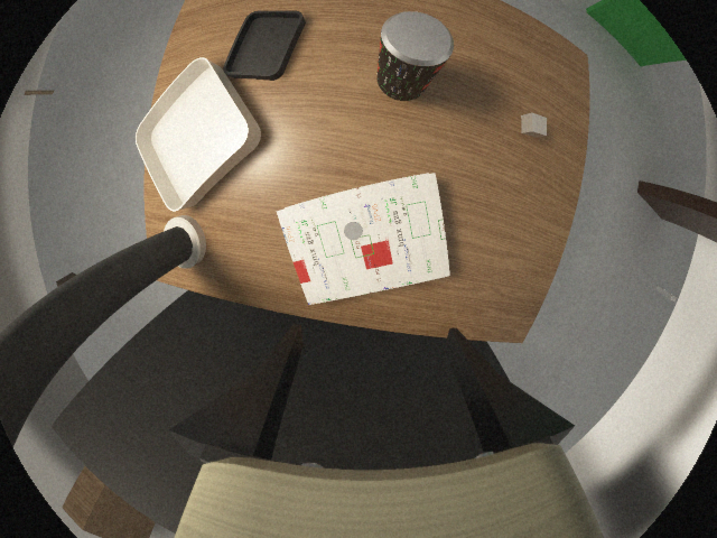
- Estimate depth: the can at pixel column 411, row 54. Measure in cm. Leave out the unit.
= 14.3
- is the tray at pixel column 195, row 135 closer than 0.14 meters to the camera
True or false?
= false
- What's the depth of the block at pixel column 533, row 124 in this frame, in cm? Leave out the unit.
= 23.0
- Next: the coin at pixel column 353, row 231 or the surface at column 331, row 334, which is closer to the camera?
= coin at pixel column 353, row 231
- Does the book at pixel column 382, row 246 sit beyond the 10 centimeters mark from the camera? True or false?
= true
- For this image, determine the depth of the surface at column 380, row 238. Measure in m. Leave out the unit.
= 0.299
